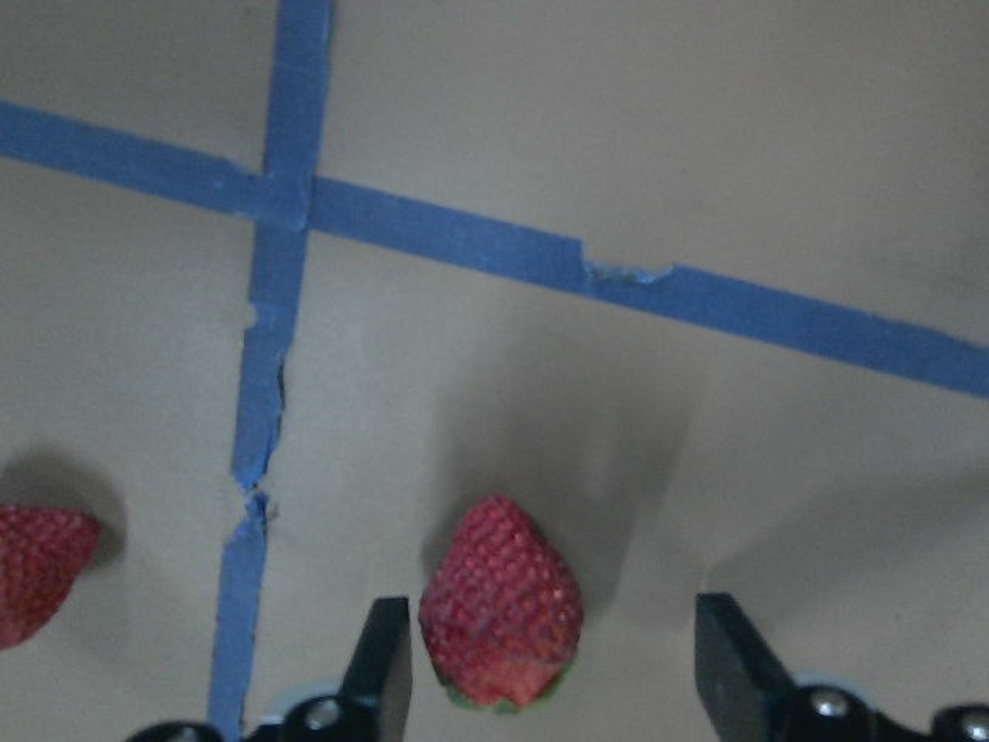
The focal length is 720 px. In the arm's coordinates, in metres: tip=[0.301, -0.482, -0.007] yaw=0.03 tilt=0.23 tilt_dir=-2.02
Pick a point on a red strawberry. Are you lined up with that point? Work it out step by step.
Red strawberry: pixel (499, 606)
Where the gripper would land: (551, 631)
Error right in the picture: about -0.008 m
Error up in the picture: about 0.025 m
Picture right, in the arm's axes = (cos(yaw), sin(yaw)) = (cos(0.03), sin(0.03)) = (1.000, 0.030)
Picture up, in the arm's axes = (-sin(yaw), cos(yaw)) = (-0.030, 1.000)
Move = error right * picture right + error up * picture up = -0.008 * (1.000, 0.030) + 0.025 * (-0.030, 1.000) = (-0.009, 0.025) m
Goal = tip + move = (0.301, -0.482) + (-0.009, 0.025) = (0.292, -0.457) m
Distance to move = sqrt((-0.009)^2 + 0.025^2) = 0.027 m
Lined up (within 0.02 m)? 0.027 >= 0.02, so no
